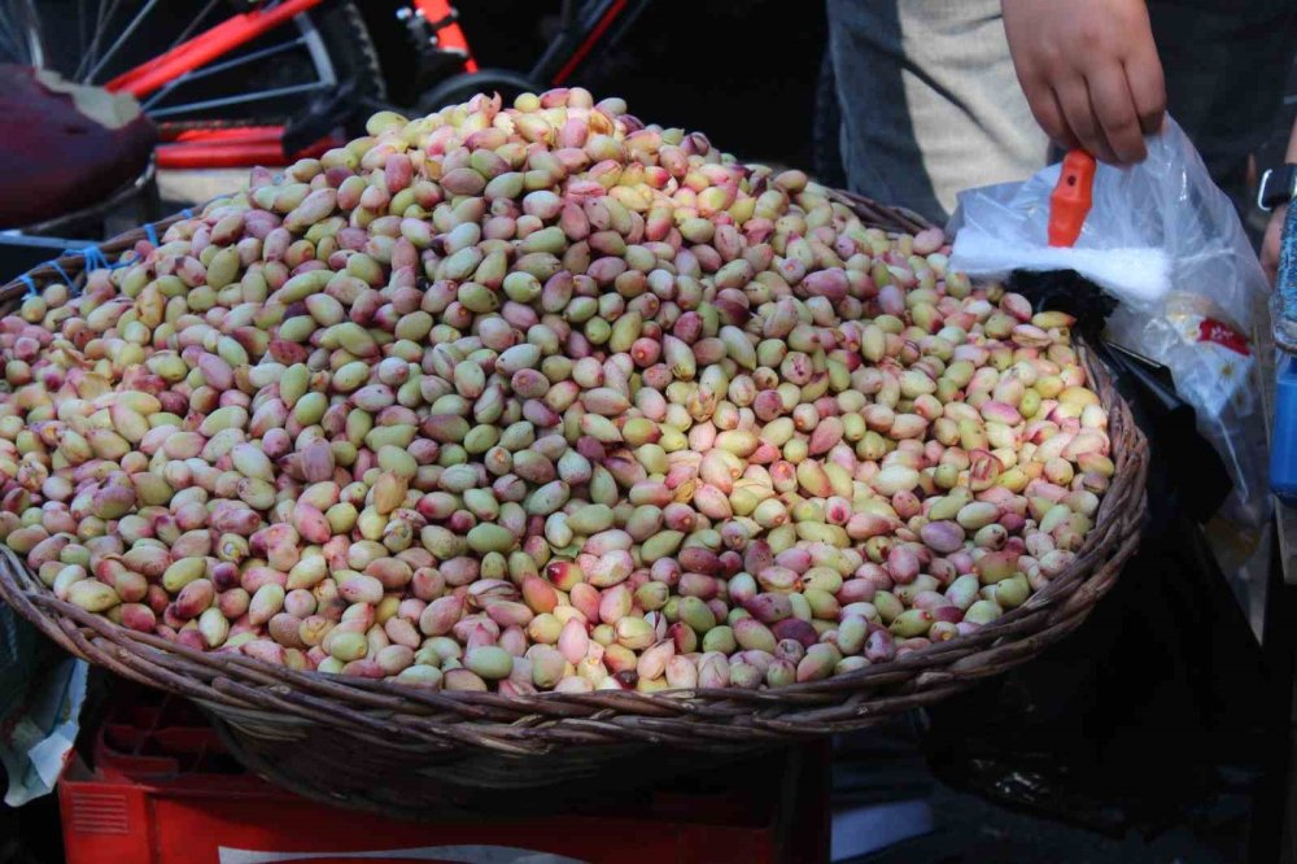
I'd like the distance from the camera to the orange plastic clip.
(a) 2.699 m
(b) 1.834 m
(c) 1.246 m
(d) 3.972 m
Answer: (c)
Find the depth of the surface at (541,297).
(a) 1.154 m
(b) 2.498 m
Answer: (a)
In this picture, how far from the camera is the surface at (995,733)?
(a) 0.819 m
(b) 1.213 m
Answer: (b)
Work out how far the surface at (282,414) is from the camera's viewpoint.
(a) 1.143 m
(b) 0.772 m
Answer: (a)
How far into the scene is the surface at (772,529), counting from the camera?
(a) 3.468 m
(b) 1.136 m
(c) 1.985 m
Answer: (b)
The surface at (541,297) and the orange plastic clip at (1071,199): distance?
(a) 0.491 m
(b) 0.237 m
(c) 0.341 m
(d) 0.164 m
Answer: (c)
